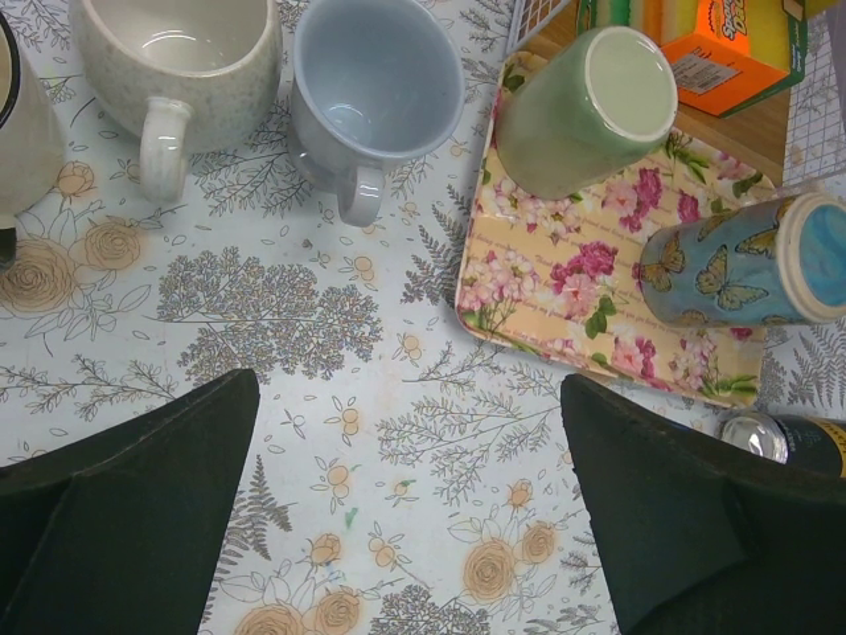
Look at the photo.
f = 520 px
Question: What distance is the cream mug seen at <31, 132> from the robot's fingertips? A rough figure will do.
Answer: 20 centimetres

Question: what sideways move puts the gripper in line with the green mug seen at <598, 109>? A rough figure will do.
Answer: 11 centimetres right

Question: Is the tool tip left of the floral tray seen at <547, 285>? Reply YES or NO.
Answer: YES

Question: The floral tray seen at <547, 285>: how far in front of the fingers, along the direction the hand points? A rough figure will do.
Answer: 18 centimetres

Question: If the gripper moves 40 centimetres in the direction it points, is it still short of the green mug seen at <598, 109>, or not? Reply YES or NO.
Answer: NO

